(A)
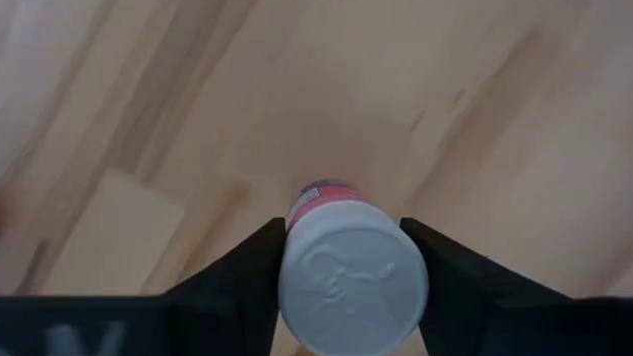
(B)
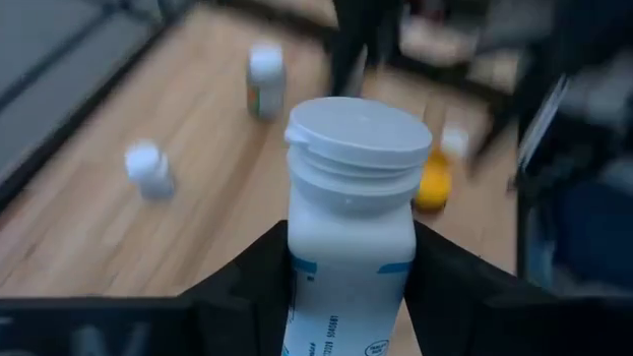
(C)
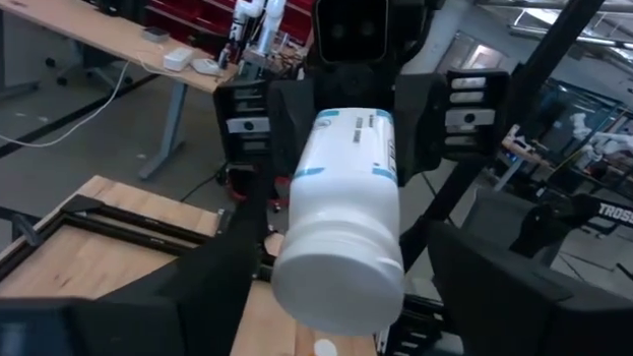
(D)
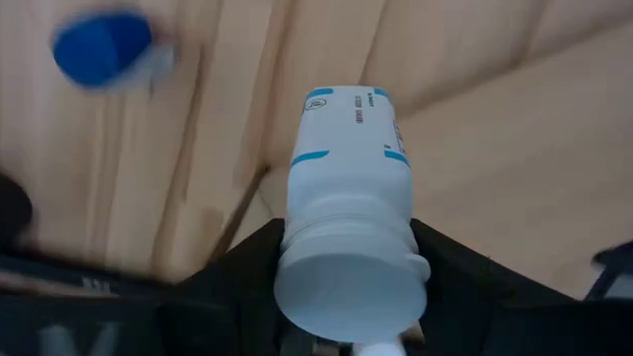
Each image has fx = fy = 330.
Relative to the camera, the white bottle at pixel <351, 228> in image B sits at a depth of 3.3 inches.
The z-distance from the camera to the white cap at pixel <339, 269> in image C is 3.6 inches.
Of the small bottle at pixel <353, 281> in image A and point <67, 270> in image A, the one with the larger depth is point <67, 270> in image A.
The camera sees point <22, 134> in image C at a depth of 83.9 inches.
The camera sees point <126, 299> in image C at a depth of 2.2 inches.
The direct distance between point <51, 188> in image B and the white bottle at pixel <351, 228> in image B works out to 21.3 inches.
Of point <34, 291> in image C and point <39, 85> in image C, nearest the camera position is point <34, 291> in image C.
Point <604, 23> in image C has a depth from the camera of 162.4 inches.
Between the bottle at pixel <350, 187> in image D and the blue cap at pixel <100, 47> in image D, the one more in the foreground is the bottle.
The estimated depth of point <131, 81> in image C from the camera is 134.4 inches.
